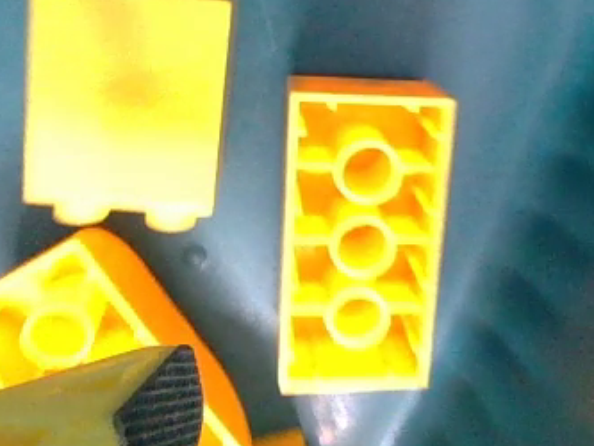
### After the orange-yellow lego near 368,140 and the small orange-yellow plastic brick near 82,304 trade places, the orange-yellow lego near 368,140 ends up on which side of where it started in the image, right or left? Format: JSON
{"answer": "left"}

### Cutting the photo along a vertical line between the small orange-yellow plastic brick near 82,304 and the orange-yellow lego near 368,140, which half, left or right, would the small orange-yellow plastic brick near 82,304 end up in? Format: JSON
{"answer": "left"}

